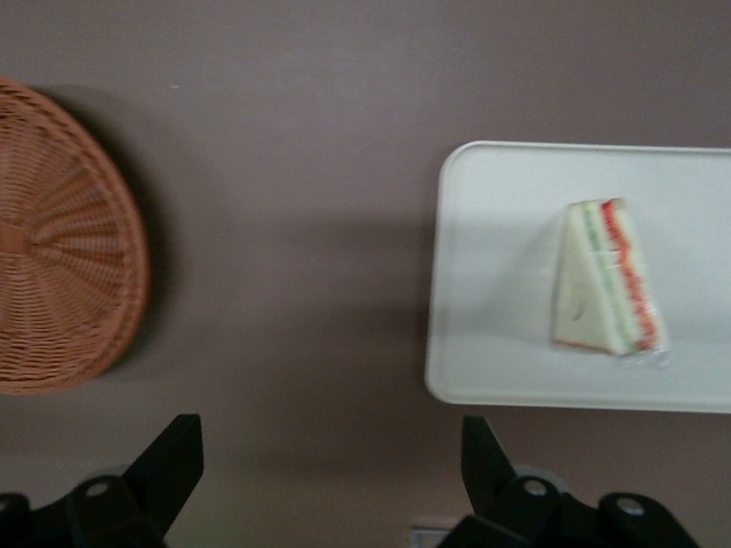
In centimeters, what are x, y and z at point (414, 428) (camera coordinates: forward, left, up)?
(48.7, -5.0, -16.4)

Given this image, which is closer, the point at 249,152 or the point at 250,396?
the point at 249,152

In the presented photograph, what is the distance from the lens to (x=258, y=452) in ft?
1.65

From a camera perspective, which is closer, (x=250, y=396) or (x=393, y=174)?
(x=393, y=174)

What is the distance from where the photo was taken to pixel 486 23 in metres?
0.37

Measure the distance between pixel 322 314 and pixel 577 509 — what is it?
0.36 metres

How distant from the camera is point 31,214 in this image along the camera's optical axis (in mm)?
416

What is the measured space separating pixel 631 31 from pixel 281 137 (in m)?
0.31

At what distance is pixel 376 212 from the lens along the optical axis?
421 millimetres

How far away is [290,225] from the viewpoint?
1.398ft

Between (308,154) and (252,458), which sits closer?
(308,154)

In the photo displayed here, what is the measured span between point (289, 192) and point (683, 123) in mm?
358

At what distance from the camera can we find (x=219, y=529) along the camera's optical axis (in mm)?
536

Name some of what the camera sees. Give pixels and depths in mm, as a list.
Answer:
- sandwich (605,290): 371 mm
- reddish-brown wicker basket (57,241): 424 mm
- cream tray (503,230): 420 mm

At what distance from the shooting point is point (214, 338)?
18.22 inches

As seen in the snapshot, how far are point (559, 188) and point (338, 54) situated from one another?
0.23 metres

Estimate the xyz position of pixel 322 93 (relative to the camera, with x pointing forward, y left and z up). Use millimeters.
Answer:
(391, 41, 166)

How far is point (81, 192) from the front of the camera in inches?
16.10
